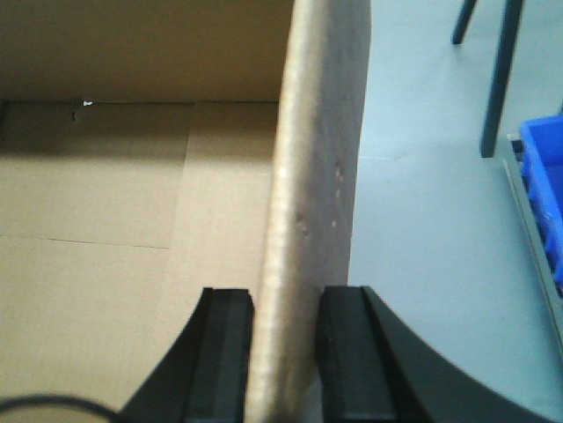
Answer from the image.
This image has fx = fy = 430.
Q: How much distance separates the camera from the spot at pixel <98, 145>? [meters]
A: 0.375 m.
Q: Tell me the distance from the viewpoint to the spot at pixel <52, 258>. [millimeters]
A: 359 mm.
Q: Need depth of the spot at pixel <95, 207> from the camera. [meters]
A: 0.353 m.
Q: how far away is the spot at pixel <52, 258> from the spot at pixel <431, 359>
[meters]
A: 0.353 m.
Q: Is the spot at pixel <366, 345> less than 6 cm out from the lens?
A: No.
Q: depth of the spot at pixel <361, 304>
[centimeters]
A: 10.1 cm.
